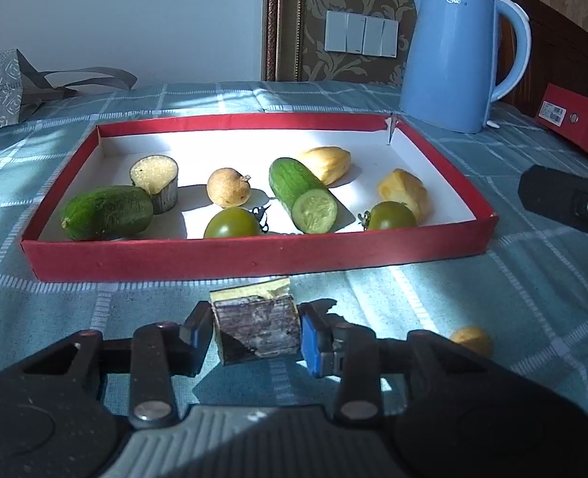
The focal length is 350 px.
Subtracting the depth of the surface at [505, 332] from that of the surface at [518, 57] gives 230 millimetres.
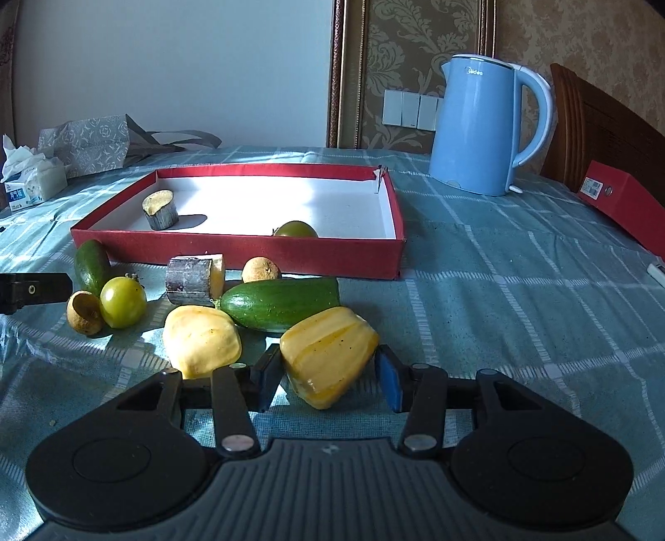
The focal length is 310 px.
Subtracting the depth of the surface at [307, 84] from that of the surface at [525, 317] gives -458 millimetres.
